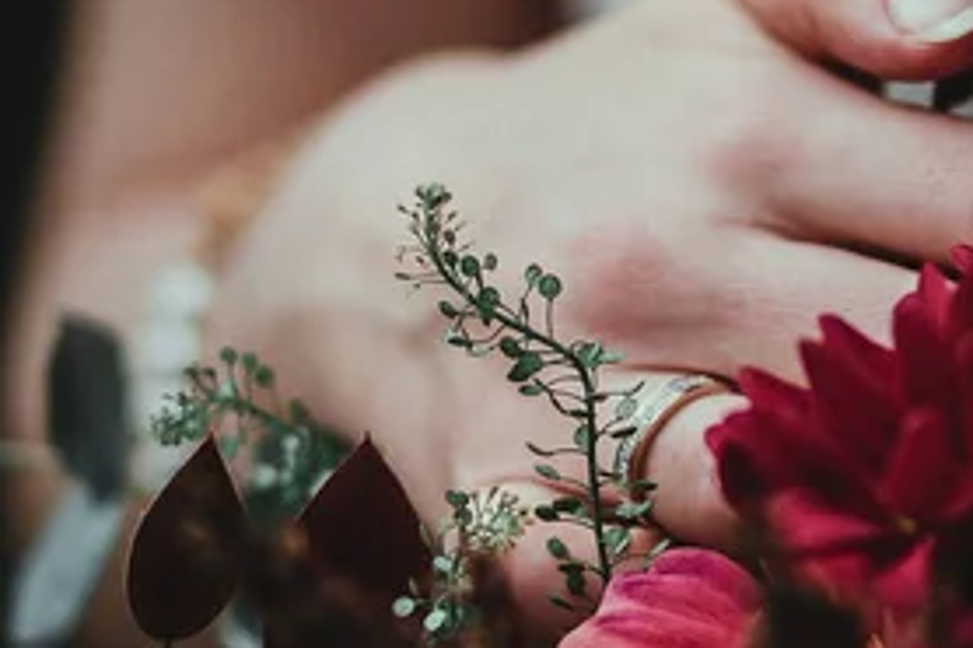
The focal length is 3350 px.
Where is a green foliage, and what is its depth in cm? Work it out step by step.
Location: (544, 383)
Edges: (439, 183), (603, 586)
Size in the image = √((603 − 439)² + (586 − 183)²) = 435 px
True size ≈ 6.1 cm
Depth = focal length × true size ÷ size in the image = 3350 × 6.1 ÷ 435 = 47.0 cm
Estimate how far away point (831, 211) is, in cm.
52.4
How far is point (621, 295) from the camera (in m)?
0.533
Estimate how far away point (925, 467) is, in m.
0.372
